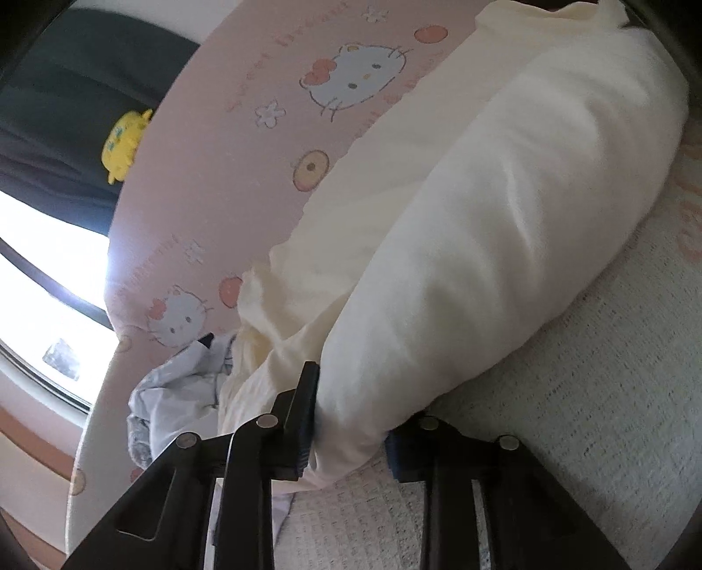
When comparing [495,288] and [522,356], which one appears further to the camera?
[522,356]

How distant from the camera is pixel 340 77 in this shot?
0.330 meters

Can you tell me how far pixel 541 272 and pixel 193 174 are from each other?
501 millimetres

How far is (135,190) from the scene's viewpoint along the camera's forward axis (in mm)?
369

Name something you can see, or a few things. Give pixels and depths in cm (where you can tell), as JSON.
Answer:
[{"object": "crumpled pale grey garment", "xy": [176, 395]}, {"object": "pink cartoon-cat sheet", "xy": [246, 145], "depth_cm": 37.3}, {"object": "cream garment", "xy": [388, 175]}, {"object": "white waffle-knit cloth", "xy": [583, 430]}]

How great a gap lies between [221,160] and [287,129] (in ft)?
0.405

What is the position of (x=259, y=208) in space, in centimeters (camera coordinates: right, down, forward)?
(-14.6, -14.4, 41.6)

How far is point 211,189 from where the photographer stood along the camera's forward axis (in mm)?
400

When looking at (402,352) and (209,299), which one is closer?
(402,352)

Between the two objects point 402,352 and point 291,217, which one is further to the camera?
point 291,217

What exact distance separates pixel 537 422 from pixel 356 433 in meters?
0.063

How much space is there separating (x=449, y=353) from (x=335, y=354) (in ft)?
0.135

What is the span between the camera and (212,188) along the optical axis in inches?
15.71

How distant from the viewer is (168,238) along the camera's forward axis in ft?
1.392

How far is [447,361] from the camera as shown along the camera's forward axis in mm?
68

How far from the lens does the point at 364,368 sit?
80 mm

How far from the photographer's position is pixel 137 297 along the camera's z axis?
457mm

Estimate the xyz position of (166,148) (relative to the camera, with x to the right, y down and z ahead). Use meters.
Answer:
(-0.324, -0.262, 0.350)
